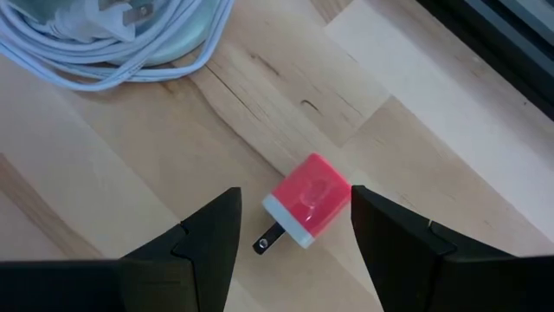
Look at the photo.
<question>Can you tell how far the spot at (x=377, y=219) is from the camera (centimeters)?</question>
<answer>Looks like 8.3 cm.</answer>
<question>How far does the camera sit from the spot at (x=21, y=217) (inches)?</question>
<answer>Roughly 5.7 in.</answer>
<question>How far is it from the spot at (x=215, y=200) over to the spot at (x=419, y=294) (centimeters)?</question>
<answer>Roughly 6.2 cm.</answer>
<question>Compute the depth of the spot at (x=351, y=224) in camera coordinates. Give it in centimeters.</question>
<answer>Around 14.6 cm.</answer>
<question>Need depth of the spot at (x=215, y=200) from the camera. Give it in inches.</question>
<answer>I'd estimate 3.6 in.</answer>
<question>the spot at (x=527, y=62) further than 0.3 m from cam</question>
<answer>no</answer>
